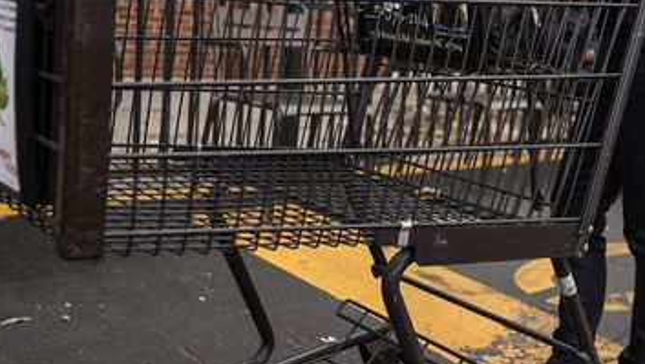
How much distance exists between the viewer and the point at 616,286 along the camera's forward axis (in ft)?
12.5

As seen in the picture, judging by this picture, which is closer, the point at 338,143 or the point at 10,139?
the point at 10,139

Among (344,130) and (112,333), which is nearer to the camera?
(344,130)

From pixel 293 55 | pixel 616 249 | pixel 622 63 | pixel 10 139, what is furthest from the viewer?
pixel 616 249

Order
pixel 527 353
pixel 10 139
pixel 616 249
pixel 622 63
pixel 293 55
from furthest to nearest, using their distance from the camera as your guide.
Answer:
pixel 616 249
pixel 527 353
pixel 293 55
pixel 622 63
pixel 10 139

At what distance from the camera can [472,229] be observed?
1.83 m

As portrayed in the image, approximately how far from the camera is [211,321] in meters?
3.24

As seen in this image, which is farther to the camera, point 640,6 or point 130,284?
point 130,284

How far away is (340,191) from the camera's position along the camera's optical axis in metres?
2.02

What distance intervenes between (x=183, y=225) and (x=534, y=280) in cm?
251

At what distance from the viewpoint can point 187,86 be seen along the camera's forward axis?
1520 millimetres

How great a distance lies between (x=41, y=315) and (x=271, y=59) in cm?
134

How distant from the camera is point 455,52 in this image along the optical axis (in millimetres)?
1874

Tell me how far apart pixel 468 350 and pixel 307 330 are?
0.60m

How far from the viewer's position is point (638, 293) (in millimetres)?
2262

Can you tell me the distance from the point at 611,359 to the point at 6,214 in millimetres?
2991

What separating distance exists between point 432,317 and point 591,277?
1.07 m

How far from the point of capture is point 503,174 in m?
2.09

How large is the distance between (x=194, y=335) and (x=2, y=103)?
5.54 feet

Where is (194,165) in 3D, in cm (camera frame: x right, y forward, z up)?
(-25, 175, 4)

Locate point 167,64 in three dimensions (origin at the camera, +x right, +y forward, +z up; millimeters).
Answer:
(-364, 2065, 285)

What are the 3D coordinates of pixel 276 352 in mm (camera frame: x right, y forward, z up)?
(-138, 2939, -569)

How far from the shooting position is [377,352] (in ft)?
8.54
